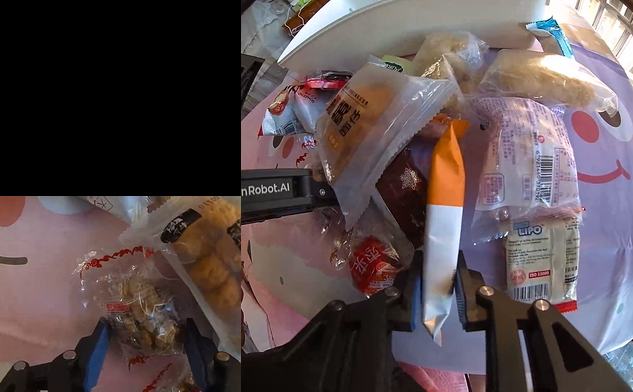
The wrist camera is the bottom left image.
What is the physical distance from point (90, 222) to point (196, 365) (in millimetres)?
93

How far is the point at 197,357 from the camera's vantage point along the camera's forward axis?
0.080 meters

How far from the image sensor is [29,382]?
6.6 centimetres

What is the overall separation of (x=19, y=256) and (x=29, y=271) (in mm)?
11

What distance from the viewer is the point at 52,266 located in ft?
0.292

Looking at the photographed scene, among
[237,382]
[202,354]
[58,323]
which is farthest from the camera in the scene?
[58,323]

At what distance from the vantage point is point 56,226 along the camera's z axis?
0.085m

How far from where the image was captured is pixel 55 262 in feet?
0.291

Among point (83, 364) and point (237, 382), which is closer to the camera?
point (237, 382)

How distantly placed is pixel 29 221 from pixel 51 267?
0.097ft

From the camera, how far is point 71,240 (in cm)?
8.7

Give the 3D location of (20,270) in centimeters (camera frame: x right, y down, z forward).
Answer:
(-5.8, -1.2, 8.8)

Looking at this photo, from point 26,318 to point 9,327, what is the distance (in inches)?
0.68

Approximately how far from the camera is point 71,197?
0.273 feet

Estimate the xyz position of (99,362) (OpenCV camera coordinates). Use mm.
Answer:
(-12, 36, 87)

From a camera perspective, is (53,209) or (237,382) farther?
(53,209)

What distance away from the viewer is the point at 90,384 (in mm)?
72

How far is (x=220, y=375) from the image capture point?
0.063 m

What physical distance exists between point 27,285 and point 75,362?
5.0cm

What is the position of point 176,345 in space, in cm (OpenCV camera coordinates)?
(3.4, 3.2, 10.2)

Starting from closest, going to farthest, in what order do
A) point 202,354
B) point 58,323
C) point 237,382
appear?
1. point 237,382
2. point 202,354
3. point 58,323
